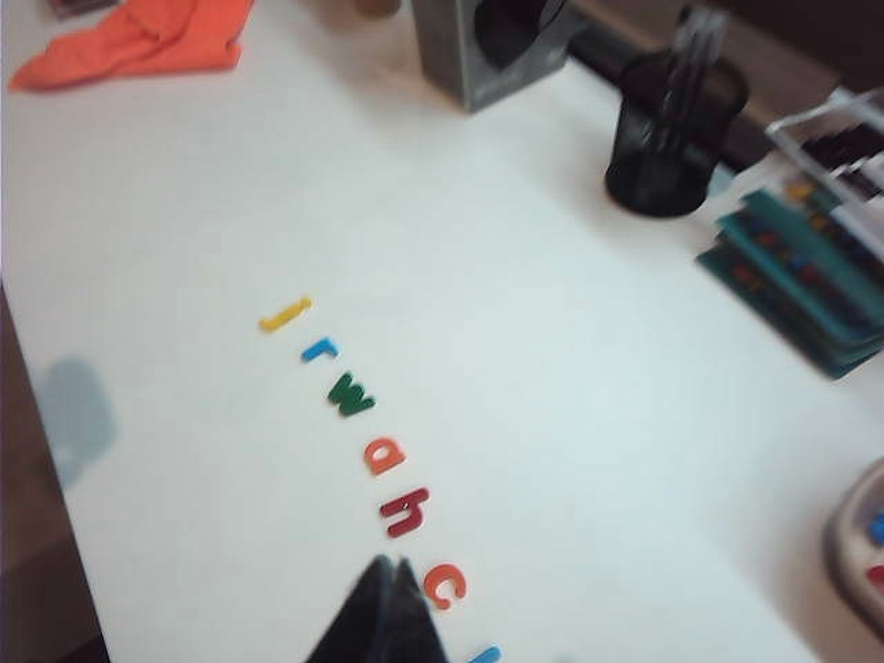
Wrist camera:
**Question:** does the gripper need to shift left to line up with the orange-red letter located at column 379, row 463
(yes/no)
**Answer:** yes

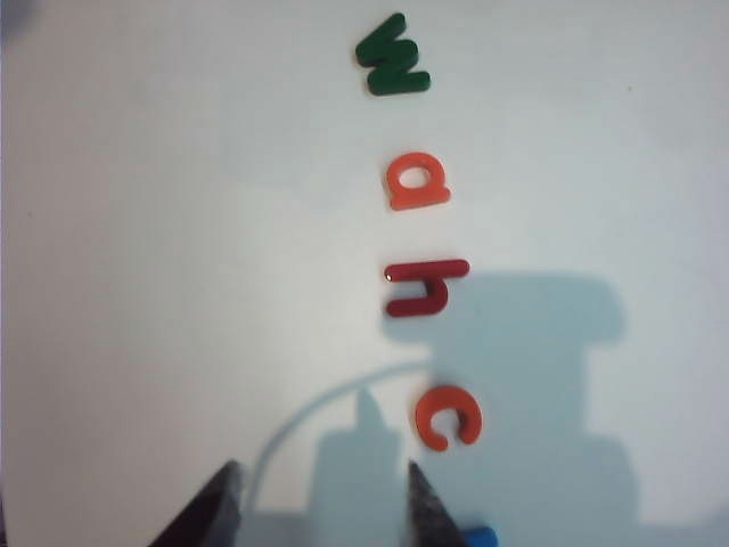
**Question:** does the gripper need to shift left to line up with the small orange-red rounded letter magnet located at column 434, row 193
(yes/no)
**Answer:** no

